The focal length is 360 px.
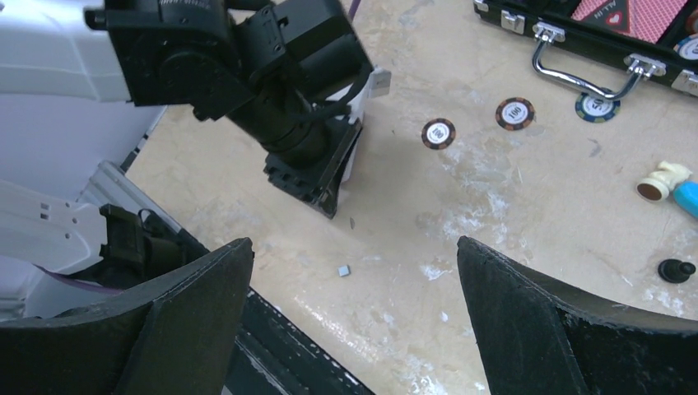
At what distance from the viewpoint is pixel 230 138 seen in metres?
0.556

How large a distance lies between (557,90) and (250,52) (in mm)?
329

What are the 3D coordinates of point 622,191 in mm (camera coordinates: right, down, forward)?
(256, -11, 339)

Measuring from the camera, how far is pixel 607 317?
69mm

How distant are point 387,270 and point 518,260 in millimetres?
138

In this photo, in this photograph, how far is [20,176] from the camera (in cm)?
57.0

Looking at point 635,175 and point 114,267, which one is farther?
point 114,267

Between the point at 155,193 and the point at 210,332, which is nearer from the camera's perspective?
the point at 210,332

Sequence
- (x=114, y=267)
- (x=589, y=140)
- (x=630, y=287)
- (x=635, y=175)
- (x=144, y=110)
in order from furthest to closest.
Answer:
(x=144, y=110) > (x=114, y=267) > (x=589, y=140) > (x=635, y=175) > (x=630, y=287)

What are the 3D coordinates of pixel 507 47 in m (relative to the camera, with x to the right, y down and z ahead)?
(0.181, -0.185, 0.423)

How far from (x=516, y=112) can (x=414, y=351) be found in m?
0.283

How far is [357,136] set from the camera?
1.220ft

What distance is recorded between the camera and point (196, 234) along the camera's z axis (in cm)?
52.9

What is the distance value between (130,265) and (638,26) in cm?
59.7

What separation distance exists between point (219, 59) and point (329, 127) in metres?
0.145

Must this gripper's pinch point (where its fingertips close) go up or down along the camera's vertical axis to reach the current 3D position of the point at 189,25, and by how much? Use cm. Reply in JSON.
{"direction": "up", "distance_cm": 12.2}

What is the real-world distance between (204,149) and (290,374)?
368 mm

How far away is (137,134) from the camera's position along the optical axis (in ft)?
2.237

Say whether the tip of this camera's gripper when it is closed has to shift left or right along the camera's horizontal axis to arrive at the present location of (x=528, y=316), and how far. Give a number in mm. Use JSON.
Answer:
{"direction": "right", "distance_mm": 44}

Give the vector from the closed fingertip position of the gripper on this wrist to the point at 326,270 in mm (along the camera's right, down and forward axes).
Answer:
(-34, 56, 286)

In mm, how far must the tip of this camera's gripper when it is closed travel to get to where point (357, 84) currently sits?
164

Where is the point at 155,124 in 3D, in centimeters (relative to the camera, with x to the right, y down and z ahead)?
(-37.2, -14.5, 66.0)

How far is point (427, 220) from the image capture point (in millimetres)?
404

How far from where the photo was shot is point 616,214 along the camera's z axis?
0.336 m

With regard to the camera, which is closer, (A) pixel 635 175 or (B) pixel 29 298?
(A) pixel 635 175

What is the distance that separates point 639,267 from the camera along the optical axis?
0.319 m

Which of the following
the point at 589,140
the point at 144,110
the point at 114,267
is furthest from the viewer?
the point at 144,110
